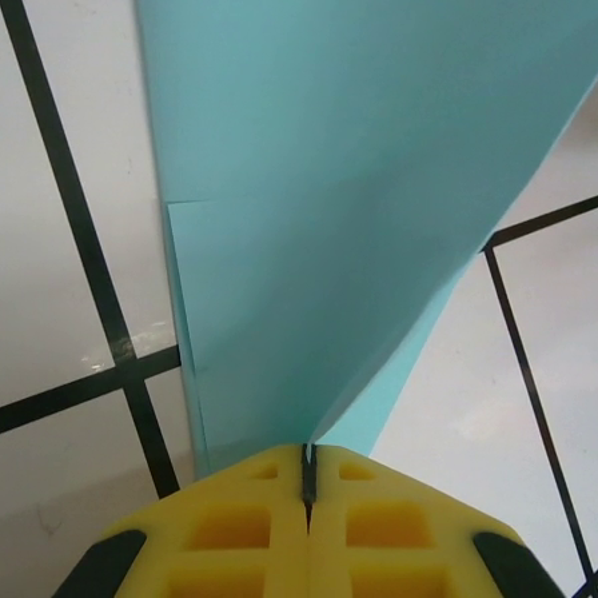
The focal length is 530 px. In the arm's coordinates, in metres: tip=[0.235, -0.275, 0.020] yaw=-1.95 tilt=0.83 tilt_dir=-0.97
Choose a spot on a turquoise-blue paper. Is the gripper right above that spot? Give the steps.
Turquoise-blue paper: pixel (355, 111)
Spot straight below the gripper: (275, 464)
Error right in the image ≈ 0.020 m
Error up in the image ≈ 0.081 m
Image right, in the arm's axes = (cos(yaw), sin(yaw)) = (cos(-1.95), sin(-1.95)) = (-0.370, -0.929)
Image up, in the arm's axes = (-sin(yaw), cos(yaw)) = (0.929, -0.370)
Move = error right × image right + error up × image up = 0.020 × (-0.370, -0.929) + 0.081 × (0.929, -0.370) = (0.068, -0.049) m
Goal = tip + move = (0.235, -0.275) + (0.068, -0.049) = (0.303, -0.324) m
Distance to move = √(0.068² + (-0.049)²) = 0.084 m
Lined up (within 0.02 m)? 0.084 ≥ 0.02, so no
